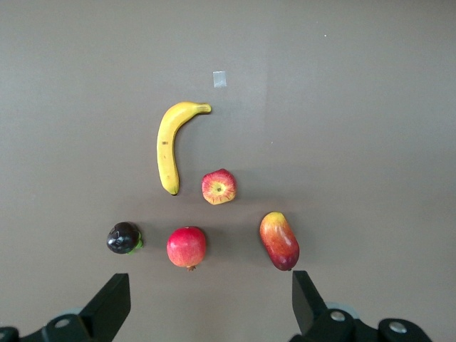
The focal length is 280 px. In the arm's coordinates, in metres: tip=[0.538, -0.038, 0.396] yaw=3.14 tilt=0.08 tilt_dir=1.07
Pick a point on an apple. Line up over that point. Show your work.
Apple: at (219, 187)
Going straight down, the gripper lands at: (232, 176)
Error right in the image: about -0.024 m
Error up in the image: about -0.017 m
Image right, in the arm's axes = (cos(yaw), sin(yaw)) = (cos(3.14), sin(3.14)) = (-1.000, 0.002)
Image up, in the arm's axes = (-sin(yaw), cos(yaw)) = (-0.002, -1.000)
Move = error right * image right + error up * image up = -0.024 * (-1.000, 0.002) + (-0.017) * (-0.002, -1.000) = (0.024, 0.017) m
Target = tip + move = (0.538, -0.038) + (0.024, 0.017) = (0.562, -0.021) m
Distance to move = sqrt(0.024^2 + 0.017^2) = 0.029 m
Lined up before the move (within 0.02 m)? 0.029 >= 0.02, so no
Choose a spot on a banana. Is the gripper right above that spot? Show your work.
Banana: at (169, 142)
Going straight down, the gripper lands at: (232, 176)
Error right in the image: about -0.119 m
Error up in the image: about 0.065 m
Image right, in the arm's axes = (cos(yaw), sin(yaw)) = (cos(3.14), sin(3.14)) = (-1.000, 0.002)
Image up, in the arm's axes = (-sin(yaw), cos(yaw)) = (-0.002, -1.000)
Move = error right * image right + error up * image up = -0.119 * (-1.000, 0.002) + 0.065 * (-0.002, -1.000) = (0.119, -0.065) m
Target = tip + move = (0.538, -0.038) + (0.119, -0.065) = (0.657, -0.103) m
Distance to move = sqrt(0.119^2 + (-0.065)^2) = 0.136 m
Lined up (within 0.02 m)? 0.136 >= 0.02, so no
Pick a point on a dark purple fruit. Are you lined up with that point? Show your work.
Dark purple fruit: at (125, 238)
Going straight down, the gripper lands at: (232, 176)
Error right in the image: about -0.213 m
Error up in the image: about -0.118 m
Image right, in the arm's axes = (cos(yaw), sin(yaw)) = (cos(3.14), sin(3.14)) = (-1.000, 0.002)
Image up, in the arm's axes = (-sin(yaw), cos(yaw)) = (-0.002, -1.000)
Move = error right * image right + error up * image up = -0.213 * (-1.000, 0.002) + (-0.118) * (-0.002, -1.000) = (0.213, 0.118) m
Target = tip + move = (0.538, -0.038) + (0.213, 0.118) = (0.751, 0.080) m
Distance to move = sqrt(0.213^2 + 0.118^2) = 0.244 m
Lined up (within 0.02 m)? 0.244 >= 0.02, so no
